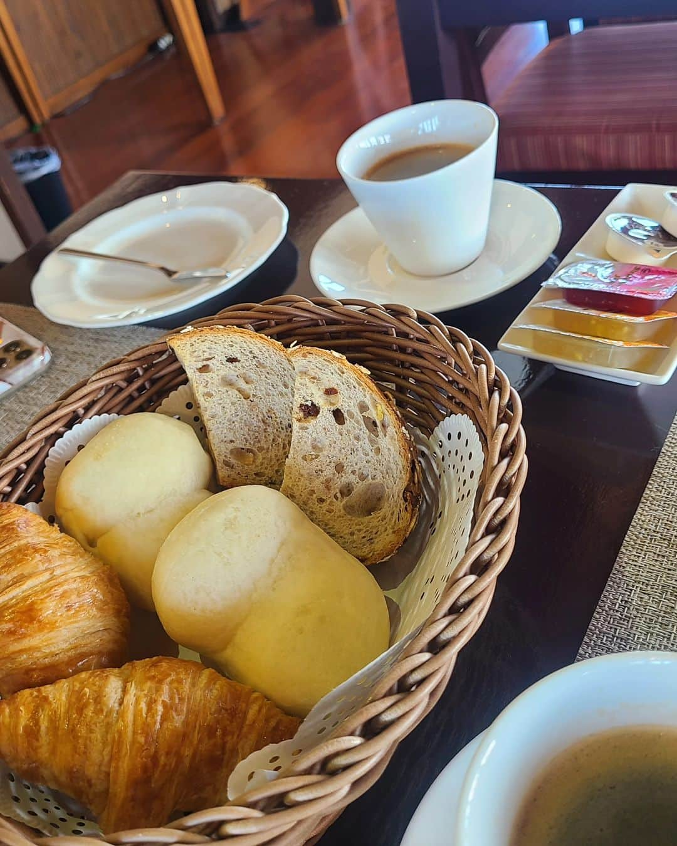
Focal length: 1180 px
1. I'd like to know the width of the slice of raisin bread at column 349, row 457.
about 5.2 cm
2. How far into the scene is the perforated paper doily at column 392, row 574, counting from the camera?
about 45.2 cm
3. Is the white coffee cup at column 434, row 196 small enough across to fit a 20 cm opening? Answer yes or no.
yes
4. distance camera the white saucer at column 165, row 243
about 70.0 cm
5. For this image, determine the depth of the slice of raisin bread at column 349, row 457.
about 45.8 cm
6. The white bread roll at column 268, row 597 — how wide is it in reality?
about 5.8 cm
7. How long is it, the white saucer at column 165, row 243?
about 15.3 cm
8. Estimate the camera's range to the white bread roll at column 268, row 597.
about 40.0 cm
